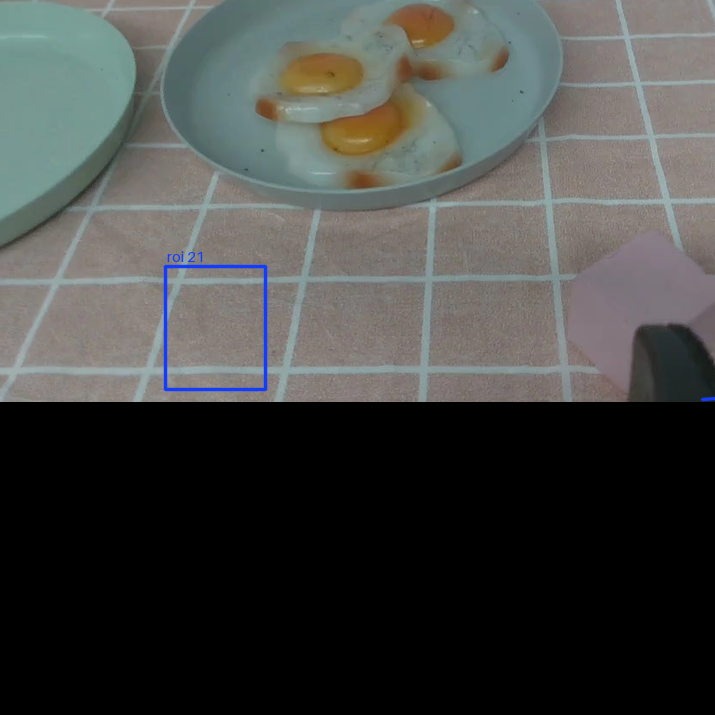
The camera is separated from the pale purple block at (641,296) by 229 mm.
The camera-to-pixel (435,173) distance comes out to 320 mm.
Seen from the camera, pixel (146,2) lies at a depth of 460 mm.
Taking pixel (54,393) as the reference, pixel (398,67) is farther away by 84 mm.
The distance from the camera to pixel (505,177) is 323 mm.
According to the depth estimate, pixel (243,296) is 296 mm from the camera.
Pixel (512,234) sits 300 mm from the camera.
